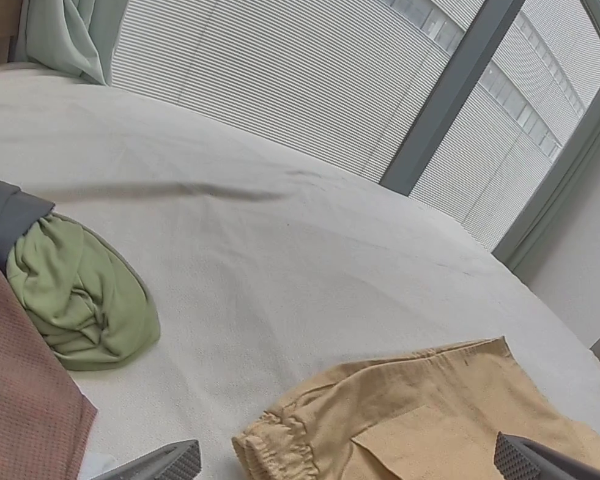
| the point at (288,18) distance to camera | 101.6cm |
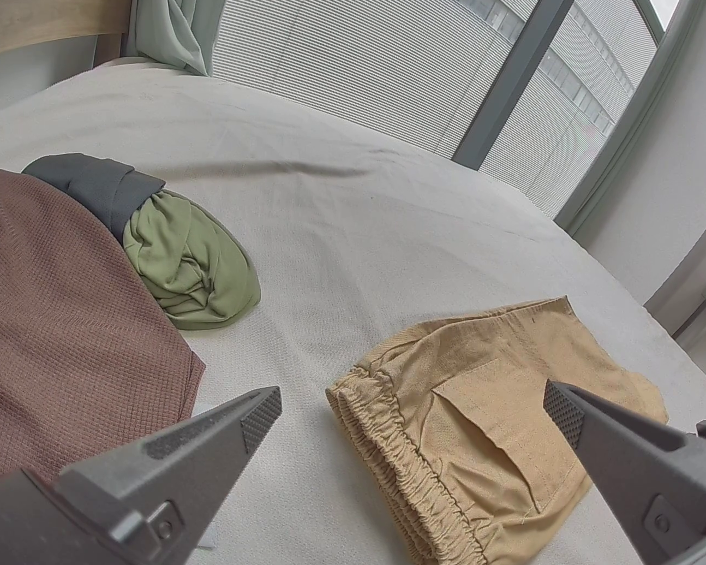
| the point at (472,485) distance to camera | 14.7cm |
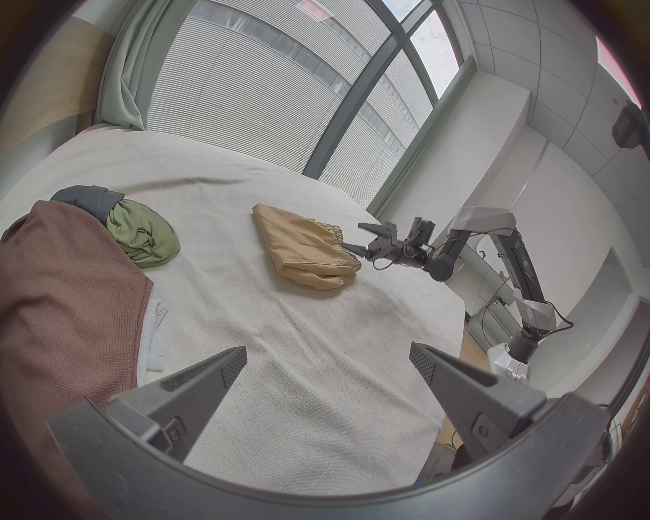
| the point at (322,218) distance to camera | 68.2cm |
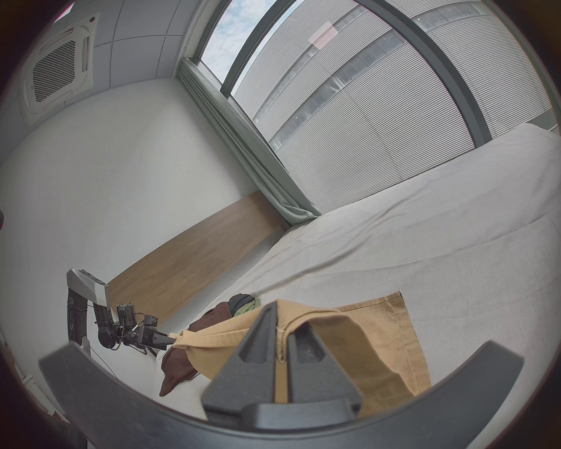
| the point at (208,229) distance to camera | 103.8cm |
